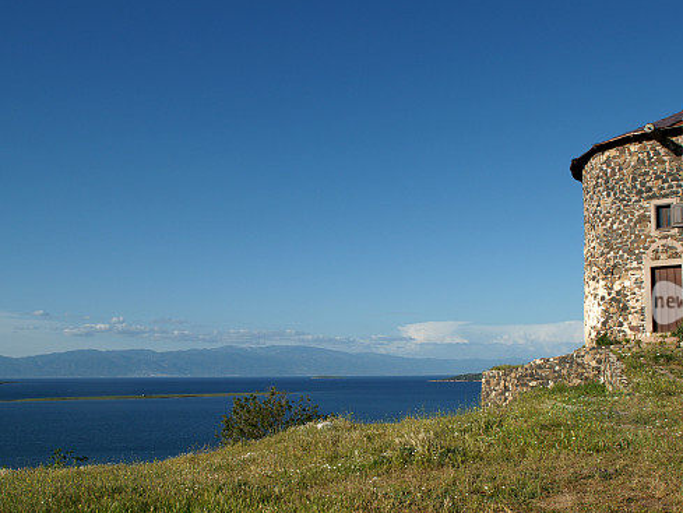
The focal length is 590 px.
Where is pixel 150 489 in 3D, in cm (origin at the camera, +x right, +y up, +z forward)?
(-314, -389, 991)

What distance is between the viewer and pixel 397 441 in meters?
12.4

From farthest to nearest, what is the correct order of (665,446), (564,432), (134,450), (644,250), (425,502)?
(134,450) → (644,250) → (564,432) → (665,446) → (425,502)

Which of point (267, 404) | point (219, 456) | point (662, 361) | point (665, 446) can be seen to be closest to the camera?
point (665, 446)

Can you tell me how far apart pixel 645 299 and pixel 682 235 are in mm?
2935

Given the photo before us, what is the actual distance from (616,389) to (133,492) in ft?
46.4

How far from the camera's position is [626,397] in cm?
1552

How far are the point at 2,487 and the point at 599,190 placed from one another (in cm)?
2402

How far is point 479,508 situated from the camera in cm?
759

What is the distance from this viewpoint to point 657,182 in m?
23.4

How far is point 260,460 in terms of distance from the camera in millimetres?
13256

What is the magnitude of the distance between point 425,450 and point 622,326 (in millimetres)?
16416

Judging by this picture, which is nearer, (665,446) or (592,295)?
(665,446)

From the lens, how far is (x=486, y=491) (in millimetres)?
8322

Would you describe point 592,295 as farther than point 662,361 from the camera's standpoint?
Yes

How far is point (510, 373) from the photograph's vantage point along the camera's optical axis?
77.4 feet

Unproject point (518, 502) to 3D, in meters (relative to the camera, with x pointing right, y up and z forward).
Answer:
(2.44, -3.38, 7.69)

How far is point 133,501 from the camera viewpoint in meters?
9.02

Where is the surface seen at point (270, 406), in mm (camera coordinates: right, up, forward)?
(-3248, -7014, 27583)

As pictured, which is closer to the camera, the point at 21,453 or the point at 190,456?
the point at 190,456

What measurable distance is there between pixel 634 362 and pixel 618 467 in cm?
1128

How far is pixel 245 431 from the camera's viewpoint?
26392 mm

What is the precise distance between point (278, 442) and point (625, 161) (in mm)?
18493
